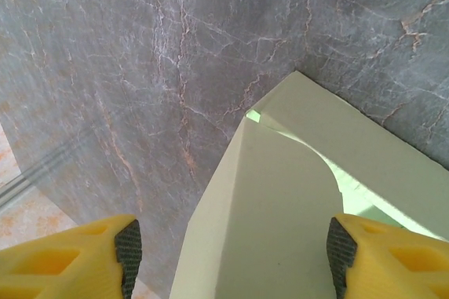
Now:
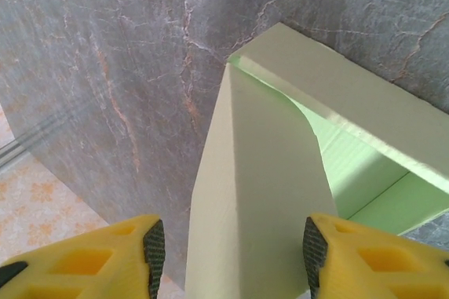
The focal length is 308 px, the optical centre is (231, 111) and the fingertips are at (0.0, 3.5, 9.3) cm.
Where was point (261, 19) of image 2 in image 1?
[248, 94]
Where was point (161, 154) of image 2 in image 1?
[163, 198]
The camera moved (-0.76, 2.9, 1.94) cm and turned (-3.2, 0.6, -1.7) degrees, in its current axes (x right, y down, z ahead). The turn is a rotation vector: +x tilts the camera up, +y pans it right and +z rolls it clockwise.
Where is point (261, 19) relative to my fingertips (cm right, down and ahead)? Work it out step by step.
In image 1: (248, 94)
Lens distortion: small
With the camera's turn undone = (248, 94) rotated by (3.2, -0.6, 1.7) degrees = (246, 77)
Shift in y = 77 − 19 = 58 px
Pixels from centre = 77 − 111 = -34 px
Depth = (focal length × move down − pixels from centre × move ahead) ÷ shift = (308 × 2.9 − (-34) × 1.94) ÷ 58 = (893.2 − (-65.96)) ÷ 58 = 959.16 ÷ 58 = 16.5 cm
Right of the camera = (x − centre x) × depth ÷ focal length = (261 − 231) × 16.5 ÷ 308 = 1.6 cm
Down from the camera = (y − centre y) × depth ÷ focal length = (19 − 111) × 16.5 ÷ 308 = -4.9 cm
From the fingertips = (right, down, depth) − fingertips = (1.6, -4.9, 16.5) − (0.0, 3.5, 9.3) = (1.6, -8.4, 7.2) cm
Between the fingers? no
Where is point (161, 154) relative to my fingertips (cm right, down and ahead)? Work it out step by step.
In image 1: (163, 198)
Lens distortion: small
With the camera's turn undone = (163, 198) rotated by (3.2, -0.6, 1.7) degrees = (158, 178)
Shift in y = 178 − 154 = 24 px
Pixels from centre = 178 − 111 = 67 px
Depth = (focal length × move down − pixels from centre × move ahead) ÷ shift = (308 × 2.9 − 67 × 1.94) ÷ 24 = (893.2 − 129.98) ÷ 24 = 763.22 ÷ 24 = 31.8 cm
Right of the camera = (x − centre x) × depth ÷ focal length = (161 − 231) × 31.8 ÷ 308 = -7.2 cm
Down from the camera = (y − centre y) × depth ÷ focal length = (154 − 111) × 31.8 ÷ 308 = 4.4 cm
From the fingertips = (right, down, depth) − fingertips = (-7.2, 4.4, 31.8) − (0.0, 3.5, 9.3) = (-7.2, 0.9, 22.5) cm
Between the fingers? no
